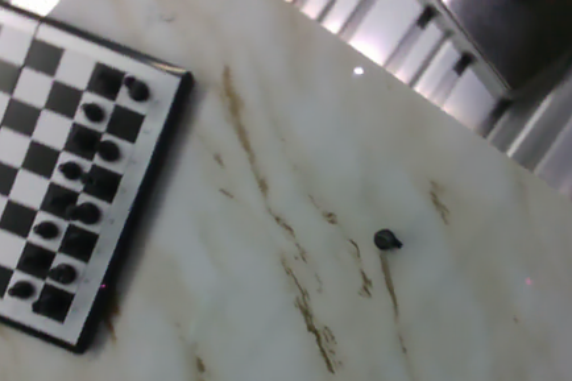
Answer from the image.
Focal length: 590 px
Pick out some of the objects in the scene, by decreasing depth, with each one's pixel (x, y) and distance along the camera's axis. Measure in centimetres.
- black chess piece: [385, 239], 41.5 cm
- black chess piece: [24, 289], 40.9 cm
- black chess piece: [63, 273], 40.7 cm
- black chess piece: [87, 214], 40.6 cm
- black chess piece: [46, 230], 40.6 cm
- black chess piece: [95, 114], 40.5 cm
- black chess piece: [137, 90], 40.5 cm
- black chess piece: [108, 150], 40.5 cm
- black chess piece: [70, 170], 40.2 cm

